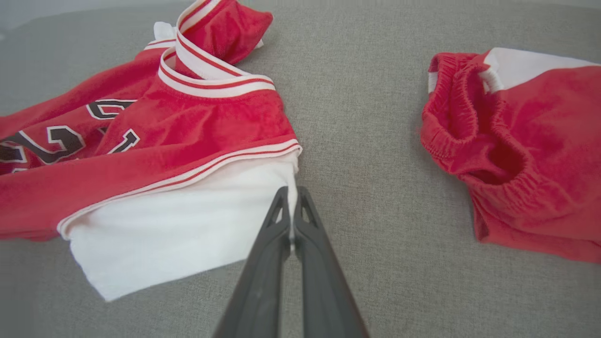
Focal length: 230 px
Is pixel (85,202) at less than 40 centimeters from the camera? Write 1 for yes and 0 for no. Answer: 1
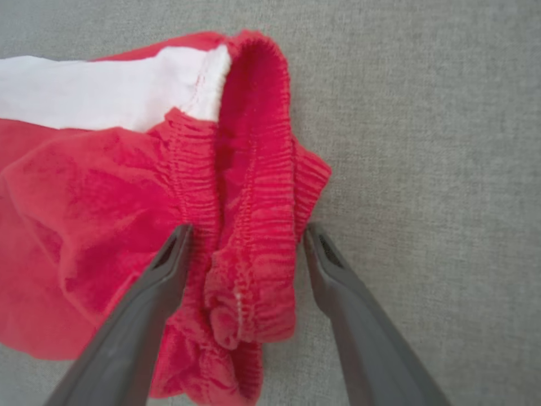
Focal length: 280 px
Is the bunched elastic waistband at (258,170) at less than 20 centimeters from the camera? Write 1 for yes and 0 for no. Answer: 1
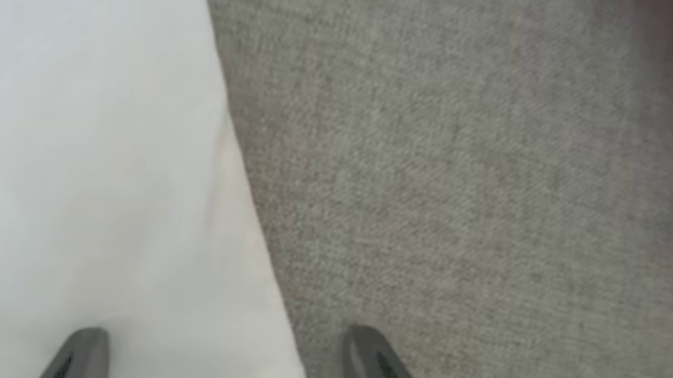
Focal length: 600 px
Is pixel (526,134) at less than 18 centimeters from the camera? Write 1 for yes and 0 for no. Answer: 1
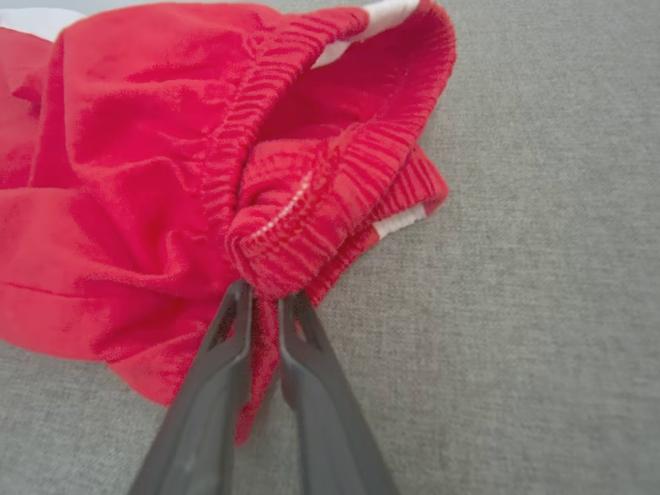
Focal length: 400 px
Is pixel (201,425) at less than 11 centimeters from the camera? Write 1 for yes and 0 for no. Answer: 1
